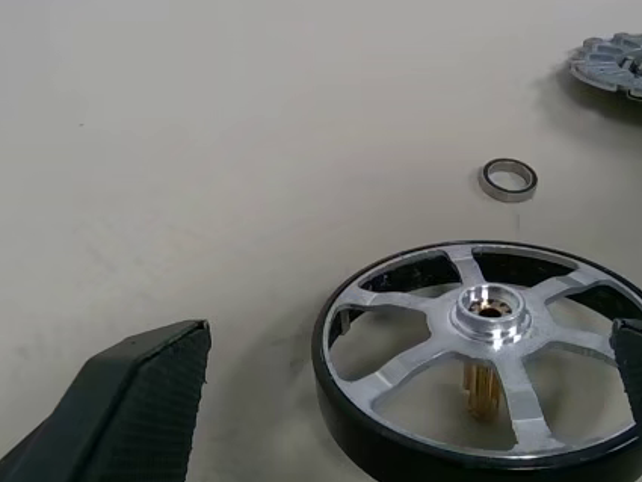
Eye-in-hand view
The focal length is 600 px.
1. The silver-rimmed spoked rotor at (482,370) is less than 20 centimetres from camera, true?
Yes
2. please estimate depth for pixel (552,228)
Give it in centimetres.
It's roughly 18.8 centimetres from the lens.
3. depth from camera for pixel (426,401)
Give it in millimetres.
Somewhere near 145 millimetres.
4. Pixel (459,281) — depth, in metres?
Roughly 0.159 metres.
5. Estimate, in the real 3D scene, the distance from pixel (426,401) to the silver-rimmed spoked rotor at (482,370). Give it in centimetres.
About 1.8 centimetres.
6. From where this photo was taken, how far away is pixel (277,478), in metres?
The camera is 0.134 metres from pixel (277,478).
